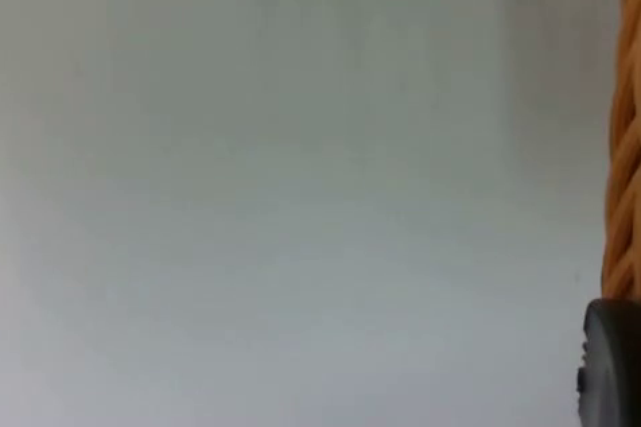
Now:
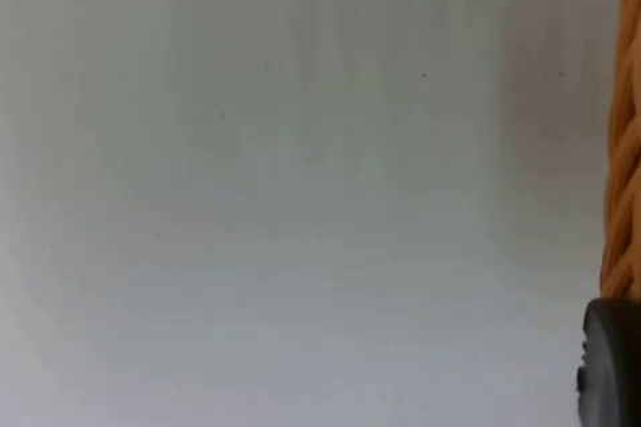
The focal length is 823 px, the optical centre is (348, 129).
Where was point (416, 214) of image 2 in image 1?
[376, 275]
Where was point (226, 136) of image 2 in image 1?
[192, 226]
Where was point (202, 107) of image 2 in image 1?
[167, 203]
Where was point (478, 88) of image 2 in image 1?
[426, 158]
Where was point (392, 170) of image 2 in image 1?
[349, 238]
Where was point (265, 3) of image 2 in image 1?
[217, 107]
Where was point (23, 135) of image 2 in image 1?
[11, 244]
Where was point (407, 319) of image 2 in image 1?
[375, 368]
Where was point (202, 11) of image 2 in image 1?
[160, 121]
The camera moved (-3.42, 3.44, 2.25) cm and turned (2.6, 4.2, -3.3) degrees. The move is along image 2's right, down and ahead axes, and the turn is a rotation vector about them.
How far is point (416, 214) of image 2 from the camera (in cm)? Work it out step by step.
Match in image 1: (376, 275)
Lens distortion: small
Without the rotation = (376, 275) rotated by (-2.6, -4.2, 3.3) degrees = (306, 314)
Parallax in x = 306 - 416 = -110 px
Pixels from centre = 306 - 348 = -42 px
Depth = (focal length * move right - pixels from centre * move ahead) / parallax = (823 * (-3.42) - (-42) * 2.25) / (-110) = (-2814.66 - (-94.5)) / (-110) = -2720.16 / (-110) = 24.7 cm
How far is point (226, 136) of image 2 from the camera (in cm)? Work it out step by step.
Match in image 1: (192, 226)
Lens distortion: small
Without the rotation = (192, 226) rotated by (-2.6, -4.2, 3.3) degrees = (121, 255)
Parallax in y = 255 - 136 = 119 px
Pixels from centre = 255 - 129 = 126 px
Depth = (focal length * move down - pixels from centre * move ahead) / parallax = (823 * 3.44 - 126 * 2.25) / 119 = (2831.12 - 283.5) / 119 = 2547.62 / 119 = 21.4 cm
